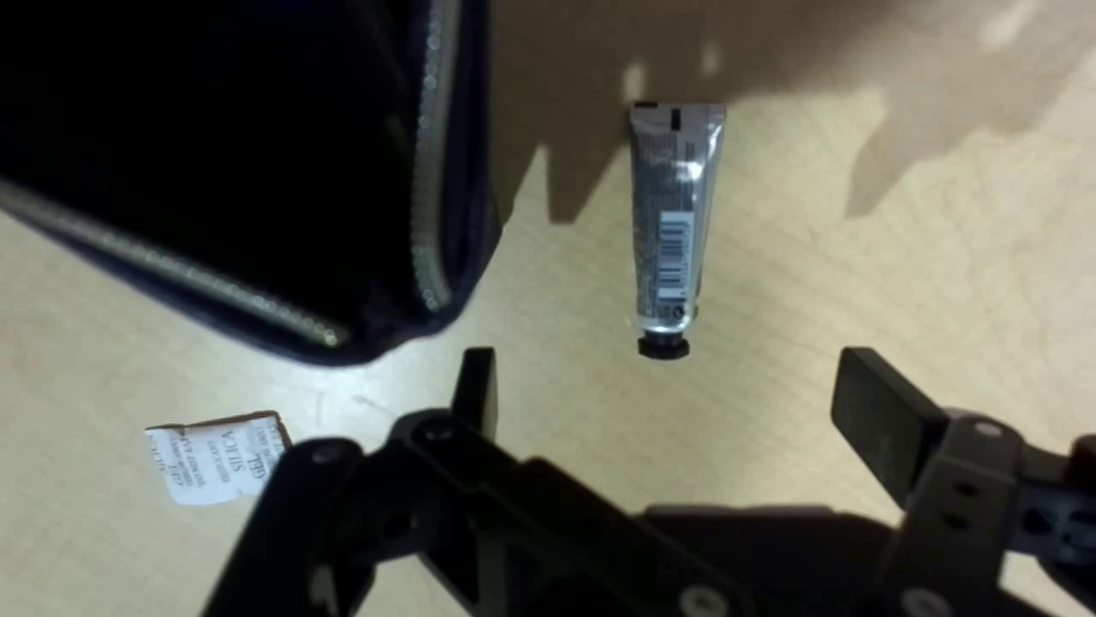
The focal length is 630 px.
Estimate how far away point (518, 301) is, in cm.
21.7
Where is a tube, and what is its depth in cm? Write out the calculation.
Pixel: (671, 223)
Opposite edges: (677, 104), (677, 356)
Apparent span = 356 - 104 = 252 px
True span ≈ 8.1 cm
Distance from the camera = focal length * true span / apparent span = 630 * 8.1 / 252 = 20.2 cm
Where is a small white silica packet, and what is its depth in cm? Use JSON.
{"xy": [218, 458], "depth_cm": 23.5}
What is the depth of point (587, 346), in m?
0.225
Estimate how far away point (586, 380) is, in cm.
23.0
